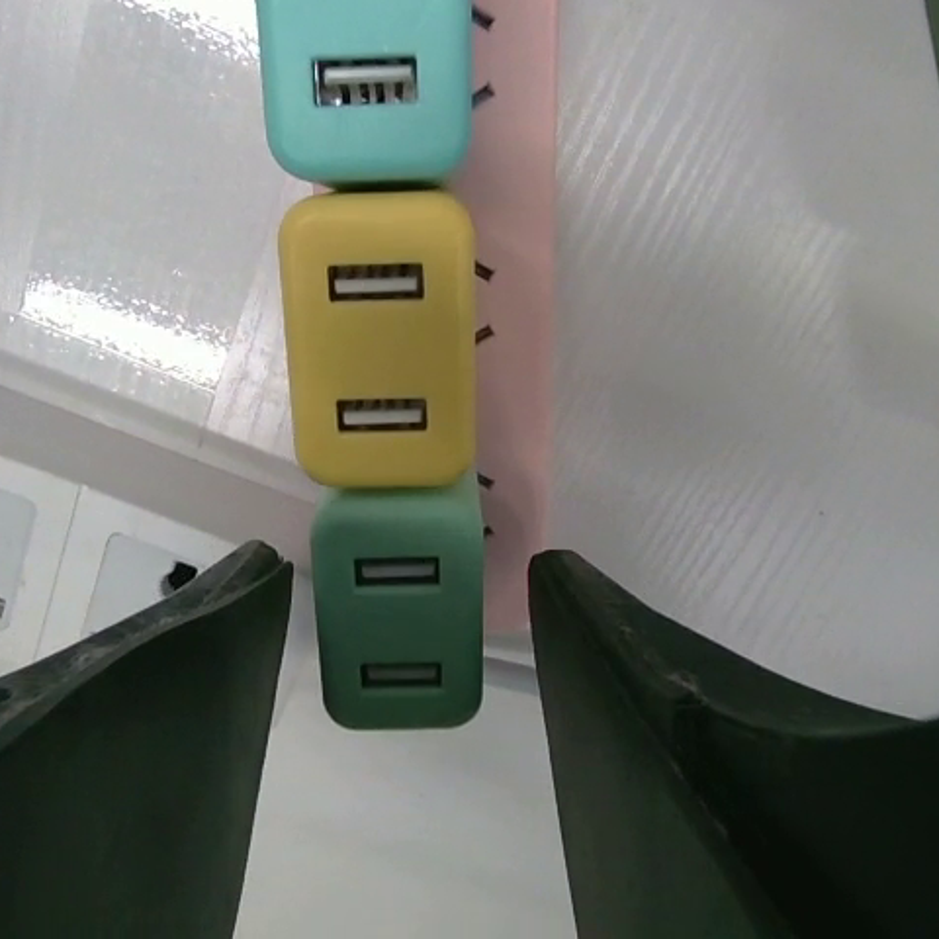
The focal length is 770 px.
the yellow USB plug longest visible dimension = 39 mm
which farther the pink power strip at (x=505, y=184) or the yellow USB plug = the pink power strip
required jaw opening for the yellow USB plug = 25 mm
